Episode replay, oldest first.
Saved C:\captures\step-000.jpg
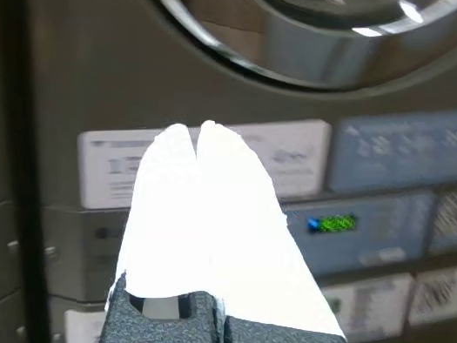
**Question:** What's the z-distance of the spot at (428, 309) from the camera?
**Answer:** Close to 0.930m.

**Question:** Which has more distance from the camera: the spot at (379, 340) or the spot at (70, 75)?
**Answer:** I think the spot at (379, 340).

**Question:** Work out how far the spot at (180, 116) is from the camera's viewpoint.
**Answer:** Somewhere near 0.628m.

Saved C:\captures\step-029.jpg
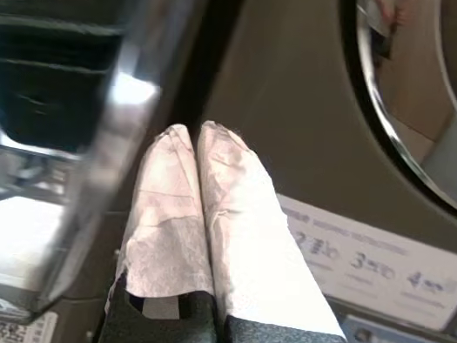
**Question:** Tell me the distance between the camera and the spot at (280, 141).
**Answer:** About 0.597m from the camera.

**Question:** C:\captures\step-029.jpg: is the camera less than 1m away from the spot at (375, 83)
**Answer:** Yes

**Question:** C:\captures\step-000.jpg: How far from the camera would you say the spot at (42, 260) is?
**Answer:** The depth is 0.693m.

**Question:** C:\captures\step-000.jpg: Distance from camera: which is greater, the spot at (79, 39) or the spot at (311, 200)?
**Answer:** The spot at (311, 200), I'd say.

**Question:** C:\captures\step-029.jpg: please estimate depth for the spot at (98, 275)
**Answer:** The depth is 0.695m.

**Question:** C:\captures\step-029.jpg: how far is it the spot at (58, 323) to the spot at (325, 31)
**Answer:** approx 0.473m

